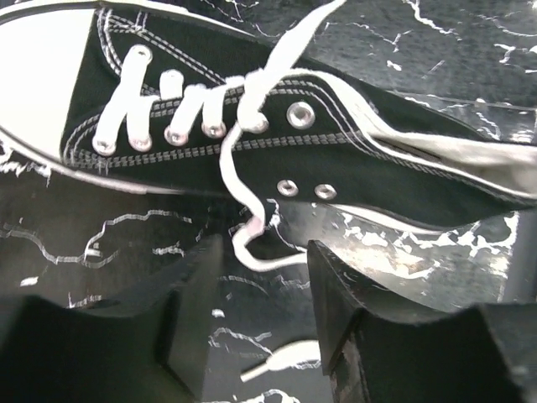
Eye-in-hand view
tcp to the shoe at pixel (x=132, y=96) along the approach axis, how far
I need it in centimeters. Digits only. 3.7
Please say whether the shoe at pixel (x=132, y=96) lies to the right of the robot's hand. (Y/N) N.
